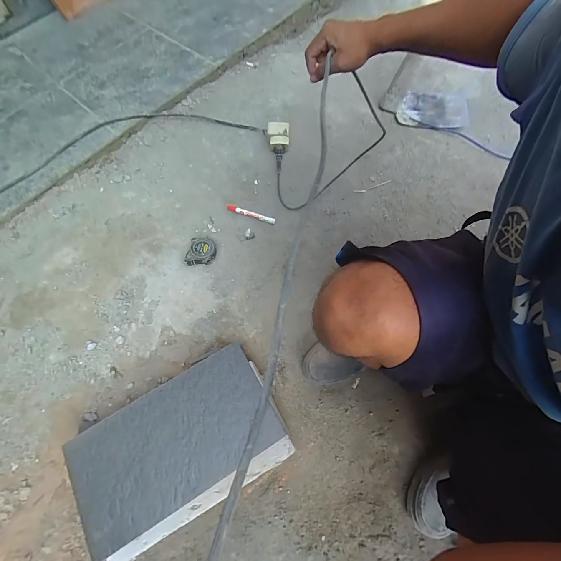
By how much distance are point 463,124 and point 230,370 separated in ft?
3.364

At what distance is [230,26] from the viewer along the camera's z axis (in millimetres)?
1054

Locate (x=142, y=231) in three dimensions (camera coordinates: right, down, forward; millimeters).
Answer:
(-392, -139, 806)

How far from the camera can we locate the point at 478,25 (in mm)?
401

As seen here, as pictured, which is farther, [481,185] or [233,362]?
[481,185]

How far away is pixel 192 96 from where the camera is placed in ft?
3.177

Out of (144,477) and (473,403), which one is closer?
(473,403)

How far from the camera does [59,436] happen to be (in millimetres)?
646

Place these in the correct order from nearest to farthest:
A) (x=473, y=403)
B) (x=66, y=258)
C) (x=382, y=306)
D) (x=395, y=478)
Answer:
(x=382, y=306)
(x=473, y=403)
(x=395, y=478)
(x=66, y=258)

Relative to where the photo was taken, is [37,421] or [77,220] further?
[77,220]

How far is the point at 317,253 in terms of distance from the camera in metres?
0.805

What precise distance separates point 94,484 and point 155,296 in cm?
40.1

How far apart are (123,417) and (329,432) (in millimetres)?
441

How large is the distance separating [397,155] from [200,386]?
873 millimetres

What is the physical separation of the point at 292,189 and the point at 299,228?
13.7cm

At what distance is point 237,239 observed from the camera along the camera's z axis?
0.810 metres

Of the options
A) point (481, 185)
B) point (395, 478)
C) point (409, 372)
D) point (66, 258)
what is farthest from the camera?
point (481, 185)

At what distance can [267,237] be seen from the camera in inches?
31.79

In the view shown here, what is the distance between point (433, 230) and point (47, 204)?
114.0 cm

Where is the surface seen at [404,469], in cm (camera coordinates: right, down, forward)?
(26.6, 40.7, 60.7)

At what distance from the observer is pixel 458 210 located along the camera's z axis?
84.3 cm

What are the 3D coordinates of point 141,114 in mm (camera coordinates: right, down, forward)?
(-461, -549, 936)

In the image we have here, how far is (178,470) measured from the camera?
544 mm
